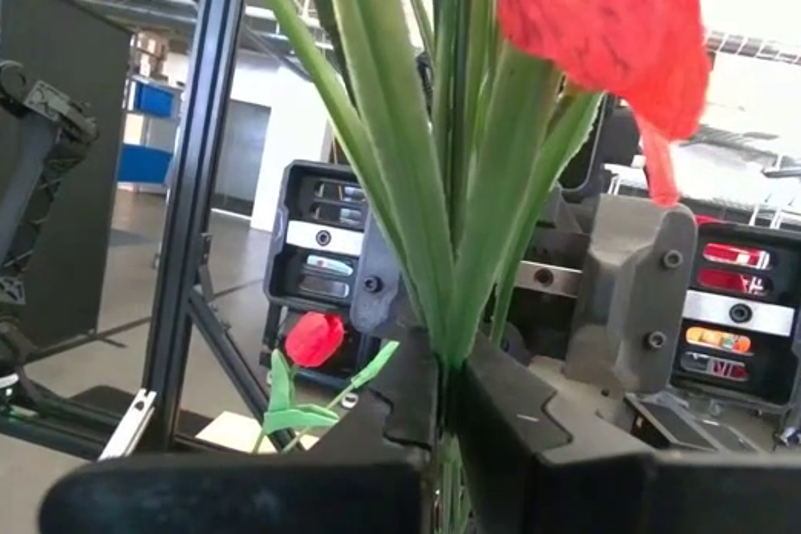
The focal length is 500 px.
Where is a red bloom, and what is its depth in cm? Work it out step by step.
Location: (313, 339)
Endpoints: (298, 321), (331, 355)
Span in pixels = sqrt((331 - 298)**2 + (355 - 321)**2) = 47 px
Actual span ~ 3.1 cm
Depth = focal length * actual span / span in pixels = 500 * 3.1 / 47 = 33.0 cm
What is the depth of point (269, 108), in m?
5.040
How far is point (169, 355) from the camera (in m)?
0.542
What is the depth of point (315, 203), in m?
0.195
